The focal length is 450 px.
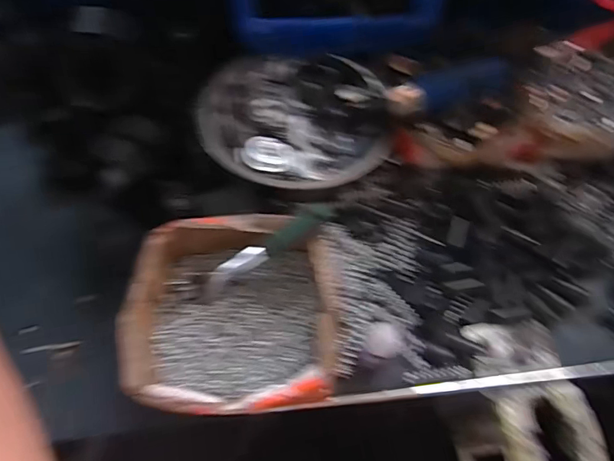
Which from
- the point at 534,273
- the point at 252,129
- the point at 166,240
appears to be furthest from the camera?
the point at 252,129

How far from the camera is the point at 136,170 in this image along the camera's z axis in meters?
0.43

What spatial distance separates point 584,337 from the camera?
0.40 meters

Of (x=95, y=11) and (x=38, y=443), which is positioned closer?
(x=38, y=443)

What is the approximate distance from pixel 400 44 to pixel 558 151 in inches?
7.96

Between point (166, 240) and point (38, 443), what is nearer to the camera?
point (38, 443)

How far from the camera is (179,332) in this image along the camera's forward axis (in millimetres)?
391

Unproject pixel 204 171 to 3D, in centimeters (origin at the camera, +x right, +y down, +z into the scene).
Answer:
(-9.7, -5.6, 43.3)

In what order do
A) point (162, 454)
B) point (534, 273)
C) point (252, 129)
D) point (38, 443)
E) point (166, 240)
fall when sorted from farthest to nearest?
1. point (162, 454)
2. point (252, 129)
3. point (534, 273)
4. point (166, 240)
5. point (38, 443)

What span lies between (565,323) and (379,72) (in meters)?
0.31

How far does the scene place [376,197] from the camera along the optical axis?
1.473 feet

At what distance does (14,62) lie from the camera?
49.0cm

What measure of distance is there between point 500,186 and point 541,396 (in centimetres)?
20.8

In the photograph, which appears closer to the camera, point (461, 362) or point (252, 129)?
point (461, 362)

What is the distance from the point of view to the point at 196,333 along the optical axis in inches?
15.59

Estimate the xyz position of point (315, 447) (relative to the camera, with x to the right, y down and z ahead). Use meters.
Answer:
(0.009, 0.226, 0.469)

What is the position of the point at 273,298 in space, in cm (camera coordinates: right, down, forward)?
(-3.1, 6.2, 41.6)

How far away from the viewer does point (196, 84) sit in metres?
0.45

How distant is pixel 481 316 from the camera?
41.9 cm

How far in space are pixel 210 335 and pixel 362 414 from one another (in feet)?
0.64

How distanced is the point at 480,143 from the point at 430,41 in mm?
116

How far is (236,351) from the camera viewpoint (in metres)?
0.40

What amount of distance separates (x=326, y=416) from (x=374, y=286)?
0.17 m
